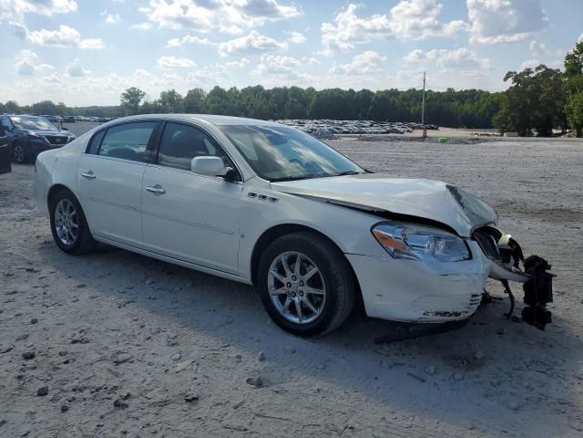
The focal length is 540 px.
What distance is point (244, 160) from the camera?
14.9 feet

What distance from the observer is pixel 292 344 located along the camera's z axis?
394 centimetres

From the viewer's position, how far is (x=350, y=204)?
3844 millimetres

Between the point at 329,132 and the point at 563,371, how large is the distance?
72.1 m

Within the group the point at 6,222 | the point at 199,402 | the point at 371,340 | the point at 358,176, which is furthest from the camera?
the point at 6,222

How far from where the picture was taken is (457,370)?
3.58 metres

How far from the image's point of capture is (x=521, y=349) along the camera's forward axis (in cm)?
391

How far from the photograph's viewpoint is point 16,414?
3.01 meters

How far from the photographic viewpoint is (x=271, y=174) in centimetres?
447

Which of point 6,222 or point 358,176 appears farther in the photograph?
point 6,222

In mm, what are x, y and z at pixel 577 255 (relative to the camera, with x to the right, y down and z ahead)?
(3370, 425, 6379)

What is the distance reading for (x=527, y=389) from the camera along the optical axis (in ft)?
11.0

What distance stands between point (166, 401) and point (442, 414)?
1.59m

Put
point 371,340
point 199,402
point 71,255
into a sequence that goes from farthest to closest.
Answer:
point 71,255
point 371,340
point 199,402

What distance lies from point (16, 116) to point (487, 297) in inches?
751

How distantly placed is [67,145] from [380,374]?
442 cm

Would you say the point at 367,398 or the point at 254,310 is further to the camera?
the point at 254,310

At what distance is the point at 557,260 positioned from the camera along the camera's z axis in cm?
614

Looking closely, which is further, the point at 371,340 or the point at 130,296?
the point at 130,296

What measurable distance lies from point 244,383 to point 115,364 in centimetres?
90

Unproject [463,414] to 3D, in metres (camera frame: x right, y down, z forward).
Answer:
(0.98, 1.11, 3.07)

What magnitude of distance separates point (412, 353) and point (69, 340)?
248 centimetres

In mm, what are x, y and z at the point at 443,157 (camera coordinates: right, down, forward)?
(7007, -2841, 24969)
